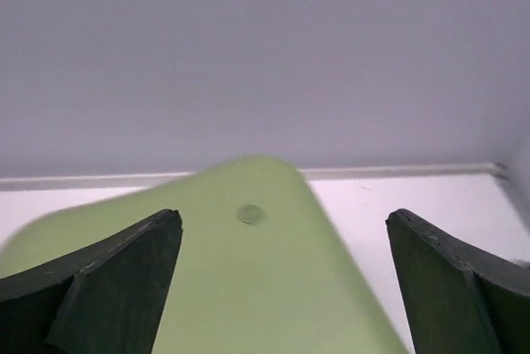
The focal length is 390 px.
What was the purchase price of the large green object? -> The photo cannot show this.
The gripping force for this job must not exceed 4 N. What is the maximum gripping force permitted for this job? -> 4 N
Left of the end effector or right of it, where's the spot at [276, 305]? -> left
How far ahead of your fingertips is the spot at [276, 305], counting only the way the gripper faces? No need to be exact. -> Roughly 57 millimeters ahead of the tips.
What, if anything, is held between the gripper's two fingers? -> Nothing appears to be held.
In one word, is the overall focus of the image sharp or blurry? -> Blurry
